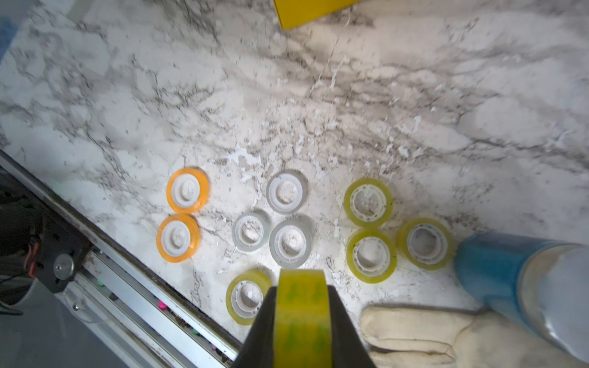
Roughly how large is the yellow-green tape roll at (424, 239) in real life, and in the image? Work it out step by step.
Actual size ≈ 4.4 cm
Edges: (409, 259), (442, 226)
Size in pixels = sqrt((442 - 409)^2 + (259 - 226)^2) = 47 px
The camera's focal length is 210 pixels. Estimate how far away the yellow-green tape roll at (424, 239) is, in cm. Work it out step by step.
Depth = focal length * actual size / size in pixels = 210 * 4.4 / 47 = 19.7 cm
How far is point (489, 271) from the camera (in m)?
0.165
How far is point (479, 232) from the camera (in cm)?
20.6
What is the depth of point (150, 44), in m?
0.298
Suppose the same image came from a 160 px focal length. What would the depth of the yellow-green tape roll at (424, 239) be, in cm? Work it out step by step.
Depth = focal length * actual size / size in pixels = 160 * 4.4 / 47 = 15.0 cm
